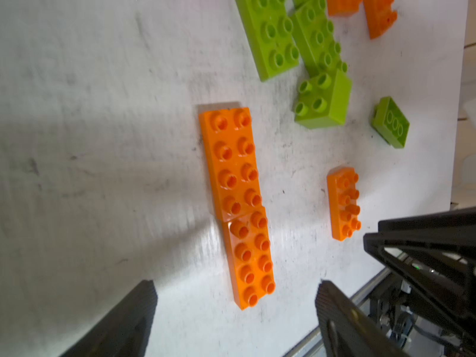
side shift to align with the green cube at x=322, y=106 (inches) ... 2.3 right
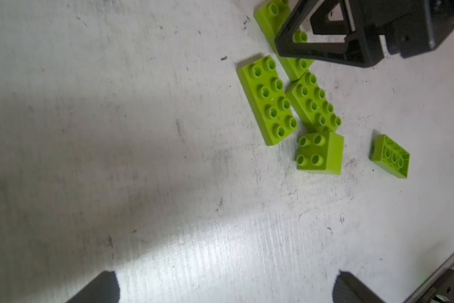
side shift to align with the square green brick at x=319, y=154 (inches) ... 3.1 right
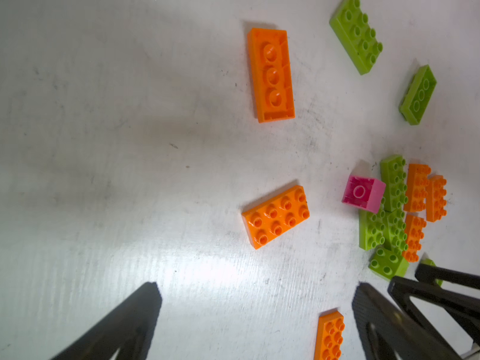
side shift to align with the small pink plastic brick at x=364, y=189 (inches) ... 4.5 right
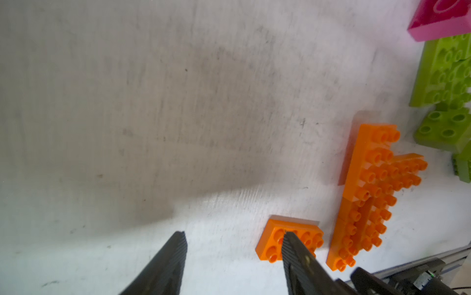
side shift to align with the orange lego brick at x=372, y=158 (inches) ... 4.3 right
